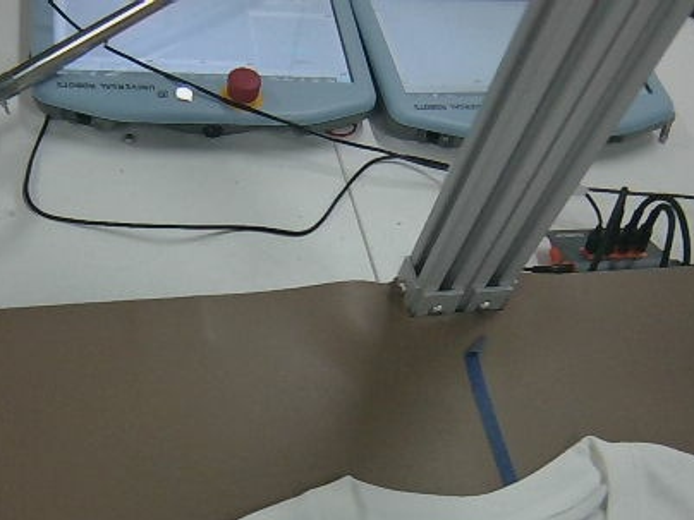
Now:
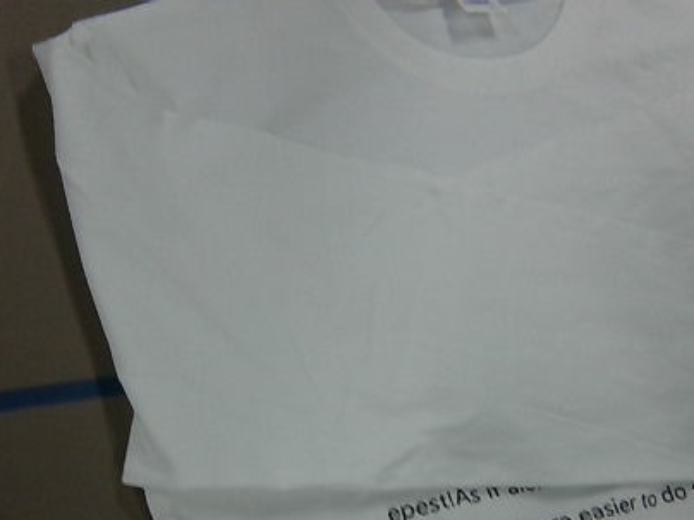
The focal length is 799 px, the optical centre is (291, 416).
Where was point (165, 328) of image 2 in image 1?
out of view
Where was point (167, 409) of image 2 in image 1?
out of view
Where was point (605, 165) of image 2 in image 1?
out of view
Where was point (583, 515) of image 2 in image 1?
out of view
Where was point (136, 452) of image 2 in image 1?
out of view
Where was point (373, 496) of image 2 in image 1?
out of view
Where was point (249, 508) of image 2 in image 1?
out of view
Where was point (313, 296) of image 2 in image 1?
out of view
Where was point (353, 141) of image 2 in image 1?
out of view
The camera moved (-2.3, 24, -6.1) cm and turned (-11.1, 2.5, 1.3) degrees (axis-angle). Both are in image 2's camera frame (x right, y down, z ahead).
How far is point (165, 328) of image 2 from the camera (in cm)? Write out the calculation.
Same point in image 1: out of view, so can't triangulate
Estimated depth ≈ 37.9 cm
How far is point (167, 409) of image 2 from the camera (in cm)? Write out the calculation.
Same point in image 1: out of view, so can't triangulate
Estimated depth ≈ 36.7 cm
